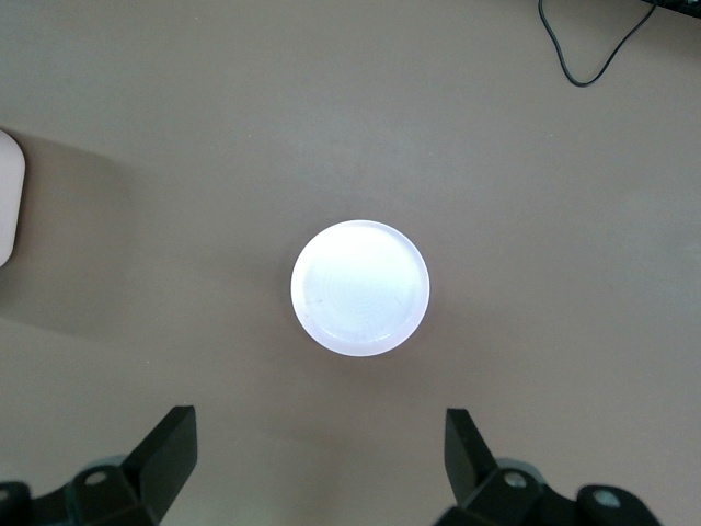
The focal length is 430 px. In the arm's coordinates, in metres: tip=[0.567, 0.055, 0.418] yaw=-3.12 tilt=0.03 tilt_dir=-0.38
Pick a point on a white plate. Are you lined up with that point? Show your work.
White plate: at (362, 287)
Where the gripper would land: (349, 276)
Error right in the image ≈ 0.017 m
Error up in the image ≈ -0.015 m
Image right, in the arm's axes = (cos(yaw), sin(yaw)) = (cos(-3.12), sin(-3.12)) = (-1.000, -0.022)
Image up, in the arm's axes = (-sin(yaw), cos(yaw)) = (0.022, -1.000)
Move = error right × image right + error up × image up = 0.017 × (-1.000, -0.022) + (-0.015) × (0.022, -1.000) = (-0.017, 0.015) m
Goal = tip + move = (0.567, 0.055) + (-0.017, 0.015) = (0.550, 0.070) m
Length of the move = √((-0.017)² + 0.015²) = 0.023 m
Lined up (within 0.02 m)? 0.023 ≥ 0.02, so no
